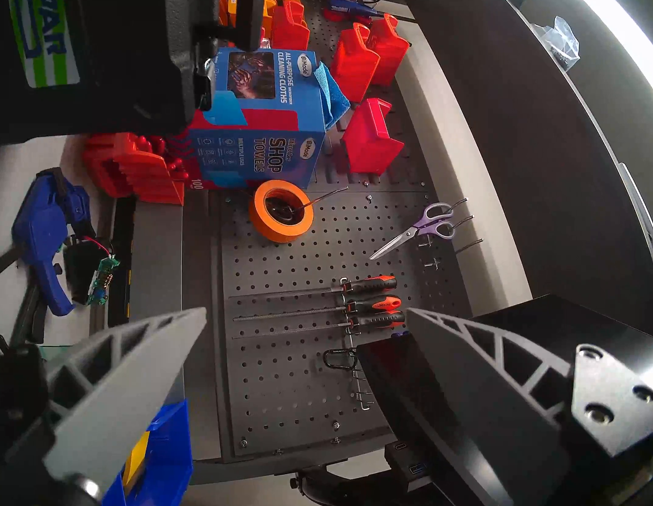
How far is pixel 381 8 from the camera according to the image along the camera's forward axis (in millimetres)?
1048

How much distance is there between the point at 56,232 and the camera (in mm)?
295

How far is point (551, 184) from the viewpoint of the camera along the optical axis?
0.570 metres

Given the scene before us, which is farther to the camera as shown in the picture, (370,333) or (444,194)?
(444,194)

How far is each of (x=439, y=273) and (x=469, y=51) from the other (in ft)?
2.031

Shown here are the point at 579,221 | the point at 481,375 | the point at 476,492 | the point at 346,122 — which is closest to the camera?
the point at 481,375

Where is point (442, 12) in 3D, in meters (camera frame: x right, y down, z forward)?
(0.370, -0.737, 0.797)

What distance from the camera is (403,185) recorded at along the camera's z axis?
0.692m

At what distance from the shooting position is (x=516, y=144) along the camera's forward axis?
0.636m

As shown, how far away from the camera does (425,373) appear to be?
319 millimetres

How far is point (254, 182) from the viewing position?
1.779ft

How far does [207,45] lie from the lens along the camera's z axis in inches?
8.28

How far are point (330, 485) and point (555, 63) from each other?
84.7 centimetres

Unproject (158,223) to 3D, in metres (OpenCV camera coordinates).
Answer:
(-0.286, -0.048, 0.475)

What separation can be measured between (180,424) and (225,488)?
257mm

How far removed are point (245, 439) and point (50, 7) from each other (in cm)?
55.7

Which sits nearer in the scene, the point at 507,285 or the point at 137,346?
the point at 137,346

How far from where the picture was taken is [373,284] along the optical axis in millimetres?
554

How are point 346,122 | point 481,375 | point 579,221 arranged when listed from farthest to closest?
point 346,122 > point 579,221 > point 481,375

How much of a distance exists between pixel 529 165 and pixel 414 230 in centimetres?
32.4

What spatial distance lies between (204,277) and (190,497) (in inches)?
17.33

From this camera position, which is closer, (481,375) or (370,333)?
(481,375)

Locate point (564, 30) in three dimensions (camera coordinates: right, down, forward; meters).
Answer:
(0.529, -0.473, 0.504)
